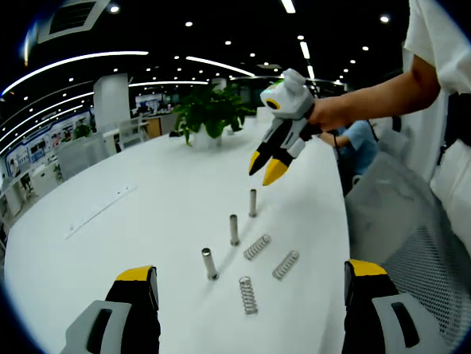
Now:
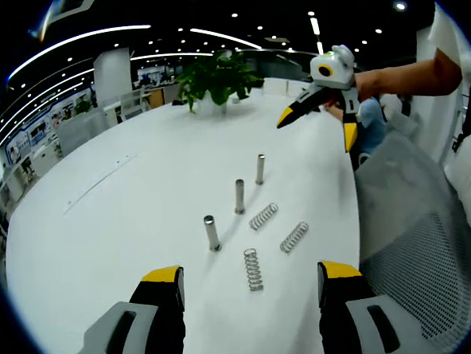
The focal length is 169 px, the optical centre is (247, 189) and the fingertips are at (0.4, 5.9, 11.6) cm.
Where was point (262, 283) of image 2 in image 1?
[257, 307]
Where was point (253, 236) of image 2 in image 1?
[247, 265]
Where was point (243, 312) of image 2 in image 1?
[240, 334]
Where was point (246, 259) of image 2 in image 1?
[241, 286]
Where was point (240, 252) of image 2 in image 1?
[236, 280]
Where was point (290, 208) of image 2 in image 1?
[282, 238]
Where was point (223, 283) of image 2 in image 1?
[220, 308]
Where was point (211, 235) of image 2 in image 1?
[208, 265]
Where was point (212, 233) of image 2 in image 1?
[209, 263]
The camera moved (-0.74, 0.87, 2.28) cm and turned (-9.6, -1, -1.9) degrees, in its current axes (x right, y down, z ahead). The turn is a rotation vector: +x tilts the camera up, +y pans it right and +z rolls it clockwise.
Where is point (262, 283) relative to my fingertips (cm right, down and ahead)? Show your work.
Match in image 1: (257, 307)
Lens distortion: too large to triangulate
Depth ≈ 17.6 cm
Right of the camera ≈ 1.8 cm
Down from the camera ≈ 11.1 cm
From the fingertips = (right, down, depth) − fingertips = (1.8, 11.1, 17.6) − (0.4, 5.9, 11.6) = (1.4, 5.2, 6.0) cm
Is that point where the fingertips would close? no
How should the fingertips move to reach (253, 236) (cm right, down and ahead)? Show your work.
Match in image 1: (247, 265)
Lens distortion: small
With the camera's turn undone = (247, 265) rotated by (9.6, 1, 1.9) degrees = (248, 233)
Shift in x = 248 − 253 = -5 px, too small to triangulate
Depth ≈ 23.0 cm
Right of the camera ≈ 0.8 cm
Down from the camera ≈ 6.6 cm
From the fingertips = (right, down, depth) − fingertips = (0.8, 6.6, 23.0) − (0.4, 5.9, 11.6) = (0.4, 0.7, 11.4) cm
Is that point where the fingertips would close? no
